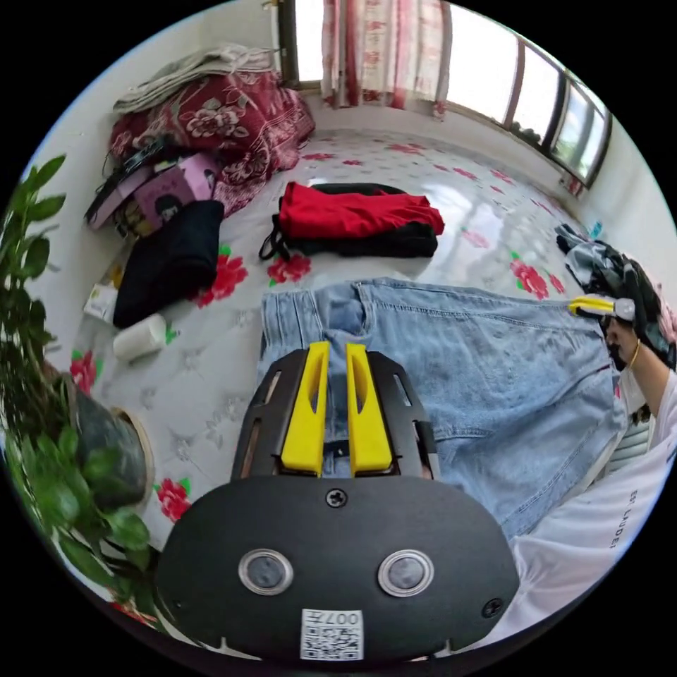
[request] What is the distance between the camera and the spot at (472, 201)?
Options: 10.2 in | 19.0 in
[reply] 19.0 in
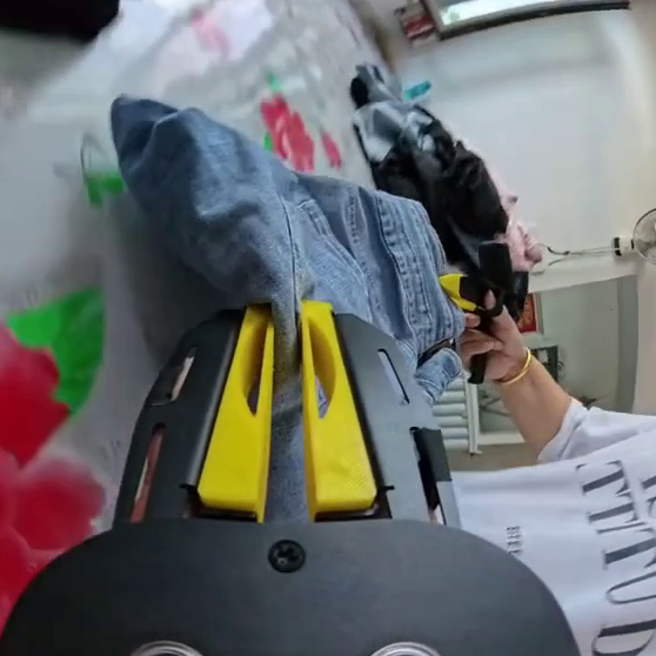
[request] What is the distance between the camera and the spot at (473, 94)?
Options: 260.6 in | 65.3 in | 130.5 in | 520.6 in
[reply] 65.3 in
